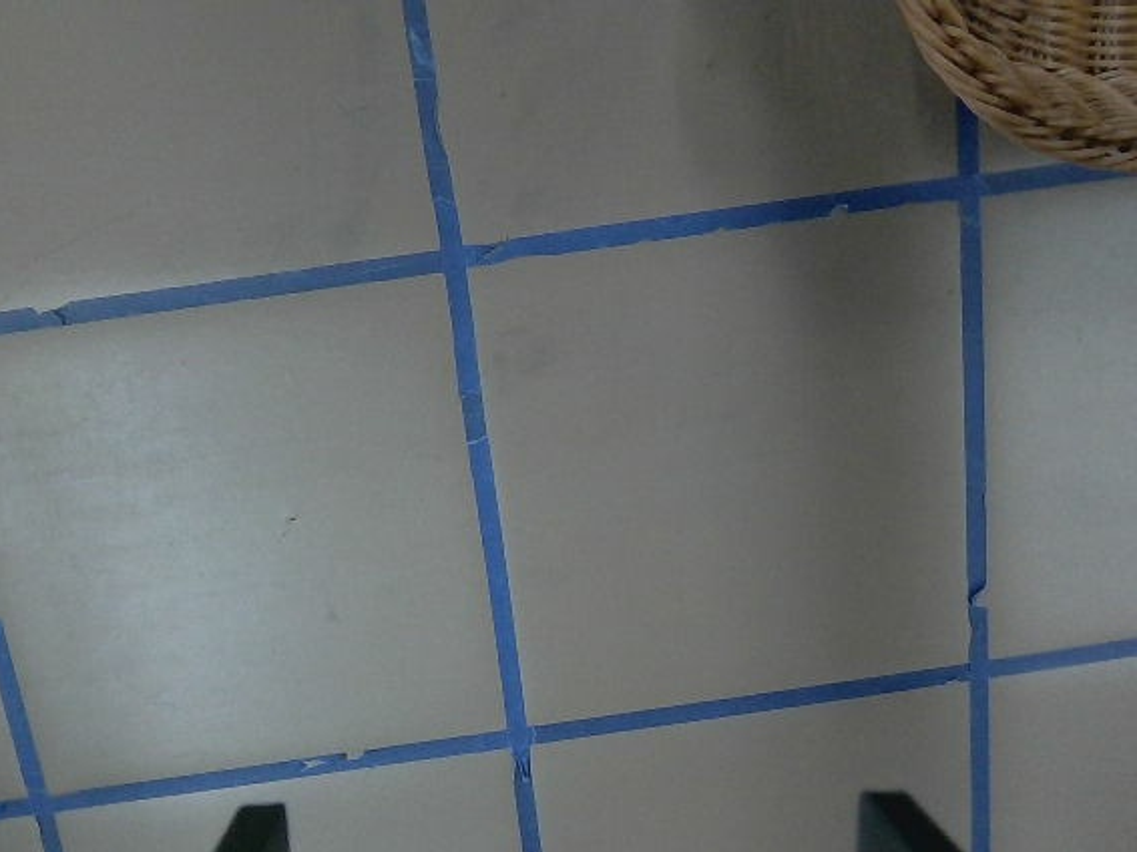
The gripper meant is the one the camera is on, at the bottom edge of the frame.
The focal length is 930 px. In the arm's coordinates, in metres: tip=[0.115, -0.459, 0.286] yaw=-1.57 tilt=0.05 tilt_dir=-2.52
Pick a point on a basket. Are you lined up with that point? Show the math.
Basket: pixel (1041, 69)
Going straight down, the gripper lands at: (505, 510)
Error right in the picture ≈ 0.234 m
Error up in the picture ≈ 0.190 m
Picture right, in the arm's axes = (cos(yaw), sin(yaw)) = (cos(-1.57), sin(-1.57)) = (0.001, -1.000)
Picture up, in the arm's axes = (-sin(yaw), cos(yaw)) = (1.000, 0.001)
Move = error right * picture right + error up * picture up = 0.234 * (0.001, -1.000) + 0.190 * (1.000, 0.001) = (0.190, -0.234) m
Target = tip + move = (0.115, -0.459) + (0.190, -0.234) = (0.305, -0.693) m
Distance to move = sqrt(0.190^2 + (-0.234)^2) = 0.301 m
Lined up (within 0.02 m)? 0.301 >= 0.02, so no
